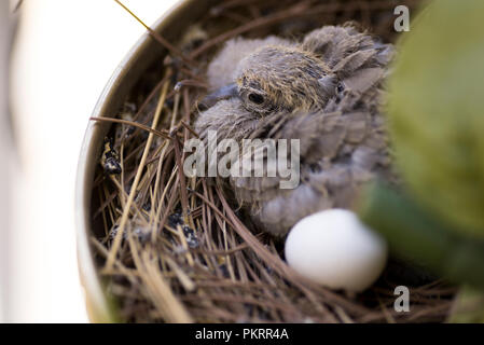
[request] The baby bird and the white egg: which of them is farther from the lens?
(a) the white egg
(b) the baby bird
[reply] b
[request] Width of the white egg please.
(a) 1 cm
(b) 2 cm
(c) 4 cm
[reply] b
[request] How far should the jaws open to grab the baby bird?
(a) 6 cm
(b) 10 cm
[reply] a
